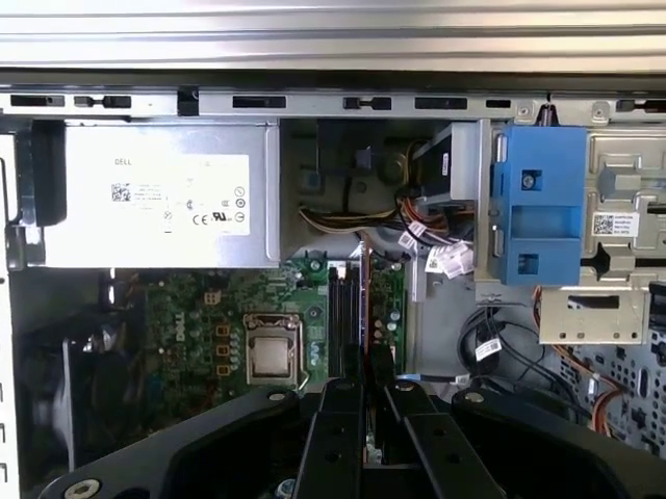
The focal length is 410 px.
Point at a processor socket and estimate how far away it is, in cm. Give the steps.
Position in the image: (274, 335)
Edges: (246, 349), (301, 349)
Size in the image = 301 − 246 = 55 px
Physical size ≈ 5.0 cm
Distance = focal length × physical size / size in the image = 410 × 5.0 / 55 = 37.3 cm
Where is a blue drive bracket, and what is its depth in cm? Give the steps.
Position in the image: (537, 189)
Edges: (533, 285), (541, 127)
Size in the image = √((541 − 533)² + (285 − 127)²) = 158 px
Physical size ≈ 8.1 cm
Distance = focal length × physical size / size in the image = 410 × 8.1 / 158 = 21.0 cm
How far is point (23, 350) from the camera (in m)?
0.221
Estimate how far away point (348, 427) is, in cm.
9.2
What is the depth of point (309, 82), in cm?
20.4
